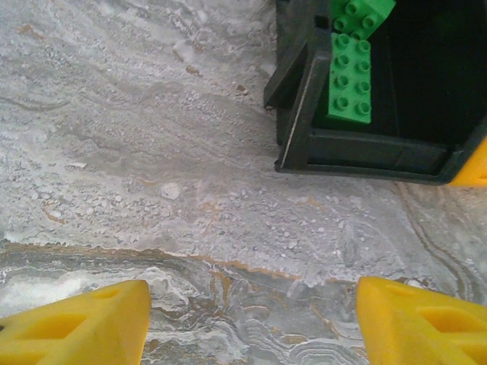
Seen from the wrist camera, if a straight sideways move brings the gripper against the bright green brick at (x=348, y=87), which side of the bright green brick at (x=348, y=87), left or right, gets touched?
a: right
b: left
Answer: b
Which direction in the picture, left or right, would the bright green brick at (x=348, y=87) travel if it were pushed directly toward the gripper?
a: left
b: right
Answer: a
